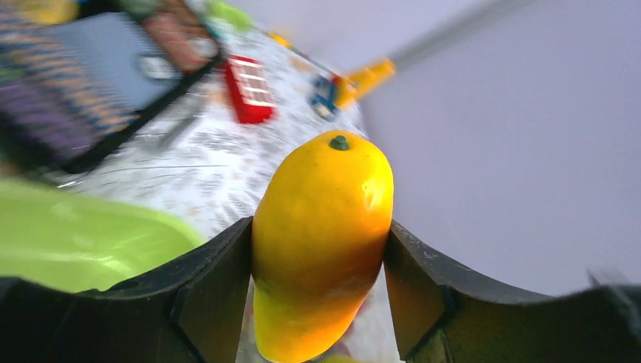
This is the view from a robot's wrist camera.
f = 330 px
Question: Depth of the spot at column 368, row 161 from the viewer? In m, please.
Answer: 0.118

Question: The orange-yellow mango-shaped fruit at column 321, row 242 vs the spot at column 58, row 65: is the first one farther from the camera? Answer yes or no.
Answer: No.

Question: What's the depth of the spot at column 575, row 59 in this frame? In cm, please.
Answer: 63.5

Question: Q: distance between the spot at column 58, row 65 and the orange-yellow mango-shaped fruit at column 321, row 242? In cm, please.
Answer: 30.1

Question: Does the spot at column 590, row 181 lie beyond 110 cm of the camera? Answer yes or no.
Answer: No.

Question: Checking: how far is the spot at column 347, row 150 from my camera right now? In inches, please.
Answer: 4.6

